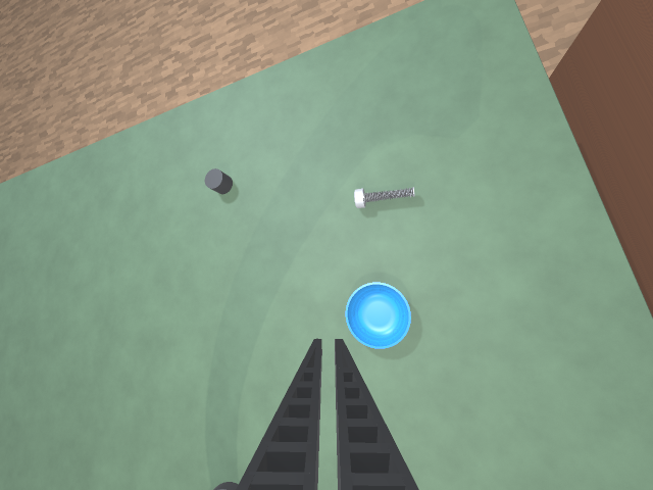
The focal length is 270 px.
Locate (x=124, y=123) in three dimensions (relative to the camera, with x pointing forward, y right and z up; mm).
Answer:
(1850, -1375, 832)

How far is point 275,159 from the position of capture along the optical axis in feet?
1.668

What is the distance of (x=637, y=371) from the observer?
321 mm

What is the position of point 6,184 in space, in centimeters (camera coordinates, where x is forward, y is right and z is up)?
(73.4, -86.6, 16.4)

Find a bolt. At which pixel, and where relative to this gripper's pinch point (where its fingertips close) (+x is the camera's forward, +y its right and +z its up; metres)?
[380, 197], offset (0.293, 0.082, 0.121)

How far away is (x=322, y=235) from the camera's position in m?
0.458

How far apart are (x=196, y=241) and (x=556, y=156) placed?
606mm

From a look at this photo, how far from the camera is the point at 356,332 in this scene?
0.400 meters

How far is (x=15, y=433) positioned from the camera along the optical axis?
1.895ft

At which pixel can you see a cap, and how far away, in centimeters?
(218, 181), 49.8 centimeters

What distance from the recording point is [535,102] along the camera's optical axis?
40.0cm

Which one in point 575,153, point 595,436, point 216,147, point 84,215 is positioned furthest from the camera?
point 84,215

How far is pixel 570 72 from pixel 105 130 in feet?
8.205

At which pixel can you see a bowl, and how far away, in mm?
[378,315], 408 mm

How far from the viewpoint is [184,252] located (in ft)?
1.746

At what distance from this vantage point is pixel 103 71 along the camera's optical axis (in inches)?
79.05

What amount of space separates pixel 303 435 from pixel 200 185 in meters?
0.559

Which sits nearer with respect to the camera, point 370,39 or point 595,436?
point 595,436

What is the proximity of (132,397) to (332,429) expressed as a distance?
0.390 meters

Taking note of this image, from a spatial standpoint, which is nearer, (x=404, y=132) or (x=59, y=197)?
(x=404, y=132)
